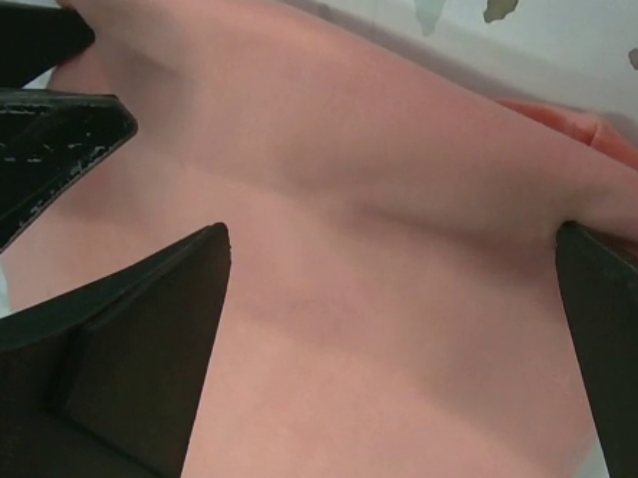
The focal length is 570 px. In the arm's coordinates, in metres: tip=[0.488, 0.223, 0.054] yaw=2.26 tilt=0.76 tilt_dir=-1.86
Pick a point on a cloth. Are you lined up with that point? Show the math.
Cloth: pixel (393, 366)
Going straight down, the gripper lands at: (428, 212)
Gap right in the picture ≈ -0.014 m
Gap up in the picture ≈ -0.061 m
Picture right, in the arm's axes = (cos(yaw), sin(yaw)) = (cos(2.26), sin(2.26)) = (-0.636, 0.772)
Picture up, in the arm's axes = (-sin(yaw), cos(yaw)) = (-0.772, -0.636)
Move = gap right × picture right + gap up × picture up = -0.014 × (-0.636, 0.772) + (-0.061) × (-0.772, -0.636) = (0.056, 0.028) m
Goal = tip + move = (0.488, 0.223) + (0.056, 0.028) = (0.544, 0.251) m
Length of the move = √(0.056² + 0.028²) = 0.063 m
Lined up (within 0.02 m)? 0.063 ≥ 0.02, so no
